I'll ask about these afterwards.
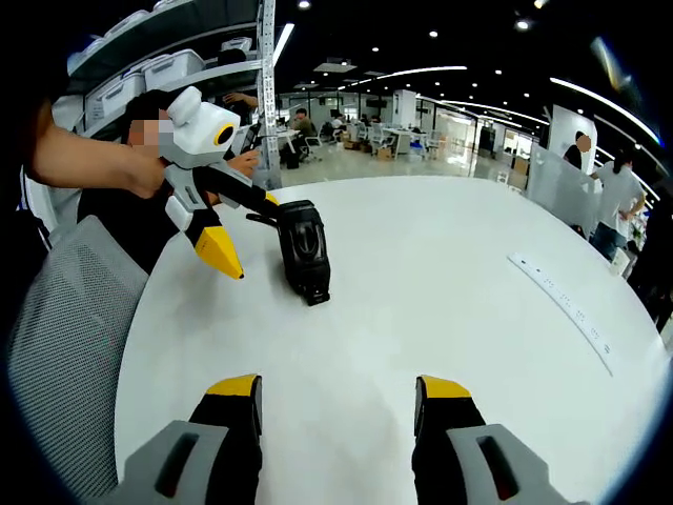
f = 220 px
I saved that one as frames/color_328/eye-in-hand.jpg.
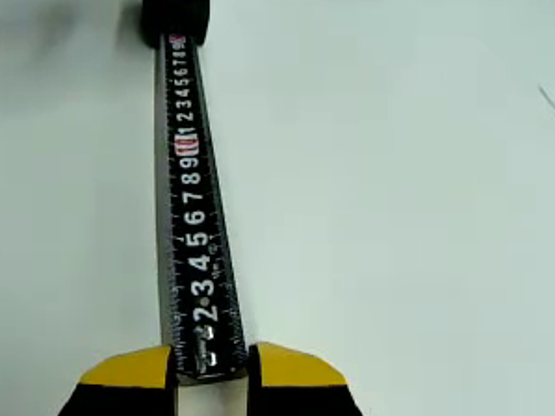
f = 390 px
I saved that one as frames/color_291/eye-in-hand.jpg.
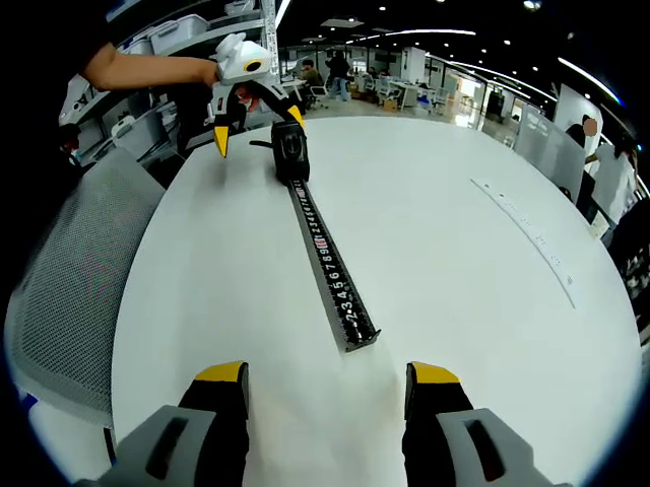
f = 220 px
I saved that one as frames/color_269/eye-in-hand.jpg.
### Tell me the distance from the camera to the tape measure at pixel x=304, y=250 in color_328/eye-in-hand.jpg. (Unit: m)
0.219

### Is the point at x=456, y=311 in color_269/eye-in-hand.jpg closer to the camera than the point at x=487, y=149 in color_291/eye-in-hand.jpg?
Yep

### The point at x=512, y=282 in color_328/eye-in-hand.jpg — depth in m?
0.249

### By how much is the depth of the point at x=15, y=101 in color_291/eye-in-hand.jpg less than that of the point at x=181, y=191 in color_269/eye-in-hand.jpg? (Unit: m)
0.129

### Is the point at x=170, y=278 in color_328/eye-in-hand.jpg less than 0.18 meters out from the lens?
Nope

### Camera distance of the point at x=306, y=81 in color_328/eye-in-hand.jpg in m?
4.292

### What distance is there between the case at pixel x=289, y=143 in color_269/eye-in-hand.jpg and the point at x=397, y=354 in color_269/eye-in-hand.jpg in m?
0.272

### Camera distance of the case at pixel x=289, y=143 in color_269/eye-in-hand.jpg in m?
0.255

